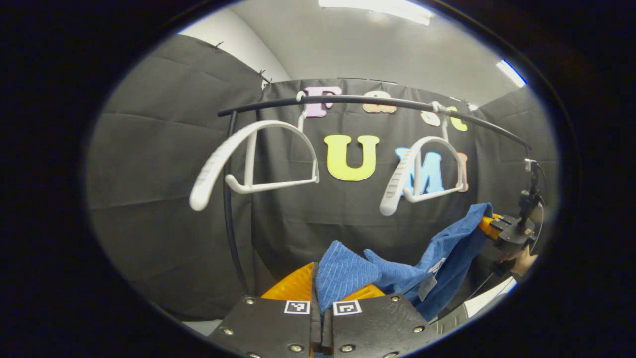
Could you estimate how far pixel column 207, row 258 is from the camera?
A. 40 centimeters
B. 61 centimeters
B

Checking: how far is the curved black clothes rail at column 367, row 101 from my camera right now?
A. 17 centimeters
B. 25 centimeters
B

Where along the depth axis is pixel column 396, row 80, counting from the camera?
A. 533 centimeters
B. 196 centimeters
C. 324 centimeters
B

